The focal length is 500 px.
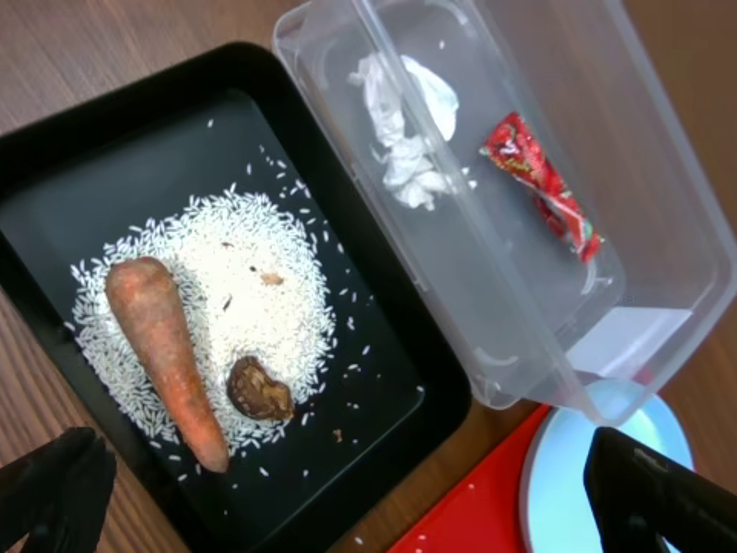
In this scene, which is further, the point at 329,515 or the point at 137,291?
the point at 329,515

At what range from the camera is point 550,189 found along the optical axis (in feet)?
1.324

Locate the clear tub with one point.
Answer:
[633, 332]

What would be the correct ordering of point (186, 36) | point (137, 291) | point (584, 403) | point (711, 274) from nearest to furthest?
1. point (137, 291)
2. point (584, 403)
3. point (186, 36)
4. point (711, 274)

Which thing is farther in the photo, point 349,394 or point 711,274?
point 711,274

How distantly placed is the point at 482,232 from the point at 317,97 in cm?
15.4

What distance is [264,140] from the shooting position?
1.062 feet

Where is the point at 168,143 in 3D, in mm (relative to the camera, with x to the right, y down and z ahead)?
(-121, -80, 296)

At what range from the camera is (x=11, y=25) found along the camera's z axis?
268 mm

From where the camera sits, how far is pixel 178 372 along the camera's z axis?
0.262 m

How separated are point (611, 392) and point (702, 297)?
0.113 metres

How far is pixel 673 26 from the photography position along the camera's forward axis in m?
0.411

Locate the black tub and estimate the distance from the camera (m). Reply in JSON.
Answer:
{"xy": [11, 174], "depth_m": 0.251}

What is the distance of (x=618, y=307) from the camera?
0.406 metres

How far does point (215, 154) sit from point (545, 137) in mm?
264

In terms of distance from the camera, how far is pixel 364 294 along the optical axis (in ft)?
1.119

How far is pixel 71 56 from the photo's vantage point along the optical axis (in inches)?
11.02

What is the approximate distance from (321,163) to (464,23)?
187 mm

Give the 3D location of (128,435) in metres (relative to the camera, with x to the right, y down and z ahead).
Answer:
(-0.131, 0.087, 0.266)
